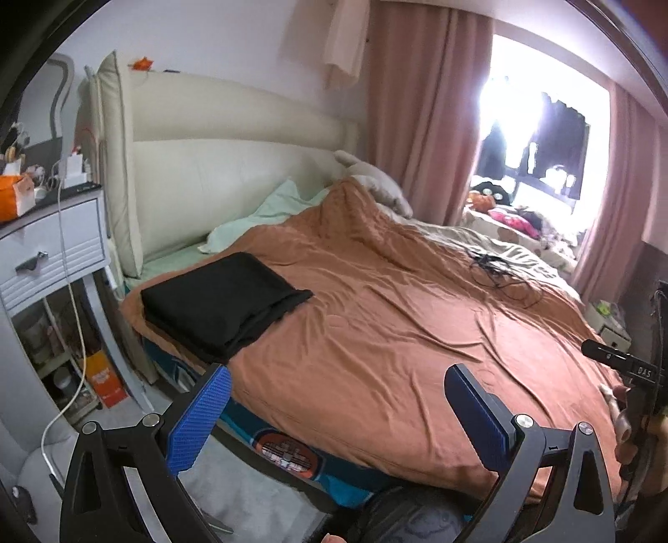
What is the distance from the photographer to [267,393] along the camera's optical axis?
399 mm

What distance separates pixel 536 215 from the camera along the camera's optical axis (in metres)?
1.54

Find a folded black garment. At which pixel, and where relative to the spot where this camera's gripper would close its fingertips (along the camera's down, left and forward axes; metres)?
[222,302], offset (-0.008, 0.234, 0.370)

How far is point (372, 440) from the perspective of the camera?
353 mm

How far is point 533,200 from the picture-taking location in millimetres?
1956

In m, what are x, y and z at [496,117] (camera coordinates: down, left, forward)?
(-1.450, -1.368, 1.486)

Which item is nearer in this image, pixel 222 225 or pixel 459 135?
pixel 222 225

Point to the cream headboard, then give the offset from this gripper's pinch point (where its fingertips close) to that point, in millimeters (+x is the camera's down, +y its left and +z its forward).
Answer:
[216,166], offset (-489, 437, 670)

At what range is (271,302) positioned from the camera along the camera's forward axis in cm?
54.4

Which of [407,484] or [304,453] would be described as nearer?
[407,484]

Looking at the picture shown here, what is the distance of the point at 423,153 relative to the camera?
5.144ft

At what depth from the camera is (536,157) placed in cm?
143.3

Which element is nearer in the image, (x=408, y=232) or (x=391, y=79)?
(x=408, y=232)

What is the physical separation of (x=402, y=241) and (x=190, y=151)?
0.92m

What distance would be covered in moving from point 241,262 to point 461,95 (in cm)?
179.3

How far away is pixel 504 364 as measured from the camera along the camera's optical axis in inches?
22.44

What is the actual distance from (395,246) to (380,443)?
847 mm

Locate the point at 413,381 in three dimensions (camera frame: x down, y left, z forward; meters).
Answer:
(0.186, -0.157, 0.477)

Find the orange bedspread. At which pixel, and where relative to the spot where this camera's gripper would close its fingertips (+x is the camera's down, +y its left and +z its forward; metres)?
[397, 318], offset (0.045, -0.174, 0.562)

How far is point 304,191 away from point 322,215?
0.30m
